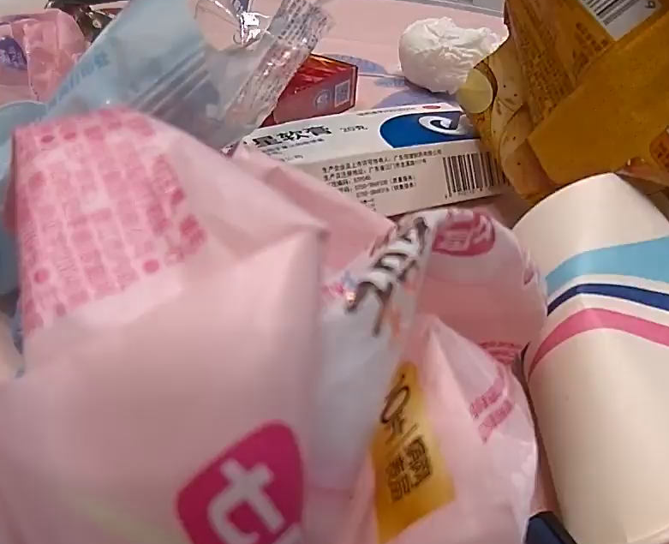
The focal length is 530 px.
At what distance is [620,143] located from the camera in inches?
4.86

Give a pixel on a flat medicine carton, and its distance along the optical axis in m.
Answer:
(378, 155), 0.172 m

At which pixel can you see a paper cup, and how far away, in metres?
(651, 364), 0.103 metres

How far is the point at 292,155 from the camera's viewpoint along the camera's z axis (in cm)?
16.7

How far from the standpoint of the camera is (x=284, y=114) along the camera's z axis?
212 mm

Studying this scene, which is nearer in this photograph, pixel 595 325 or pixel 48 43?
pixel 595 325

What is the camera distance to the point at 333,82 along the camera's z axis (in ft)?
0.757

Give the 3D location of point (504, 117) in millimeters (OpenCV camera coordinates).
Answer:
(59, -56, 174)

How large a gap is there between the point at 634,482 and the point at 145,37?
125mm

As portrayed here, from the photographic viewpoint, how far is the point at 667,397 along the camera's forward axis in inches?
3.89

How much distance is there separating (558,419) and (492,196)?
0.364 ft

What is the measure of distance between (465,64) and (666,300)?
7.27 inches

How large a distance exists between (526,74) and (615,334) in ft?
0.307

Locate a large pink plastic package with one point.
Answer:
(171,501)

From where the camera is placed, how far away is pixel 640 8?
10.4 centimetres

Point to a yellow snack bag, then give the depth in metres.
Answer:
[625,39], 0.110 metres

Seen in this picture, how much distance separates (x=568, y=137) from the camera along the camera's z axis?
0.137 meters

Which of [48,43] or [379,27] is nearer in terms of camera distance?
[48,43]

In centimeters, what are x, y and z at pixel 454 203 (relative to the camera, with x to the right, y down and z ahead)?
(4.4, -2.6, 19.3)

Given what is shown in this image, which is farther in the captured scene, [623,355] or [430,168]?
[430,168]

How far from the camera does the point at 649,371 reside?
4.04 inches
